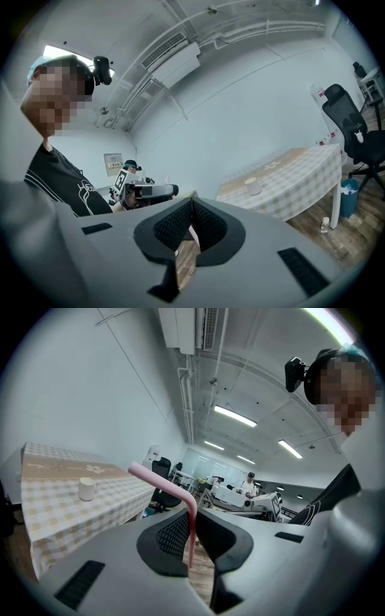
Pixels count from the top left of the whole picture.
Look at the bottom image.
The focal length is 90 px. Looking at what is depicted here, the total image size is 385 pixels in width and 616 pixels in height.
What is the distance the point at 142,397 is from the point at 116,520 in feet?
6.14

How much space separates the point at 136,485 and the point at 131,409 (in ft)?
4.37

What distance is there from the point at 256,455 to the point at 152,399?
19.171 ft

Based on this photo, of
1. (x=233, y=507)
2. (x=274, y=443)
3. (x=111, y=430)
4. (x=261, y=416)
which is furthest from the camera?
(x=274, y=443)

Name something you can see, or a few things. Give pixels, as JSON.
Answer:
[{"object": "pink straw", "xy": [190, 534]}]

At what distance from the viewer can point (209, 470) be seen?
5.00 metres

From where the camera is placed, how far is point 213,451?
199.77 inches

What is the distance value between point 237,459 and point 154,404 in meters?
4.87

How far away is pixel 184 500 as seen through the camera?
8.5 centimetres

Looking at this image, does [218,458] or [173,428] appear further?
[218,458]

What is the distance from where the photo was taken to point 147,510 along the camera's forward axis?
1.16 m

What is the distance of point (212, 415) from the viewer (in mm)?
3685

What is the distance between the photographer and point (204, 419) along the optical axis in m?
4.31

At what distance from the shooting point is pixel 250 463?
4.92 meters

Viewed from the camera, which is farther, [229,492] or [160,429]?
[160,429]

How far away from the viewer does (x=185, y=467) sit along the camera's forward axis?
5115 mm

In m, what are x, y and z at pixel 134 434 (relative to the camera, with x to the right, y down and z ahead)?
(-1.157, -0.568, 1.620)

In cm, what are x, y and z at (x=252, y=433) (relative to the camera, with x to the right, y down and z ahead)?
(266.8, -130.3, 351.1)
